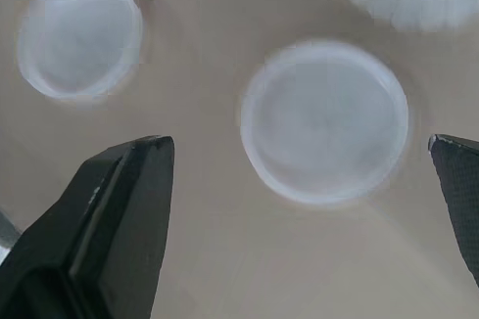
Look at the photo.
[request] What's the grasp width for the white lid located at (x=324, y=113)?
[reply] 7.1 centimeters.
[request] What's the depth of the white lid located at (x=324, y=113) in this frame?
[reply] 16.6 centimeters.
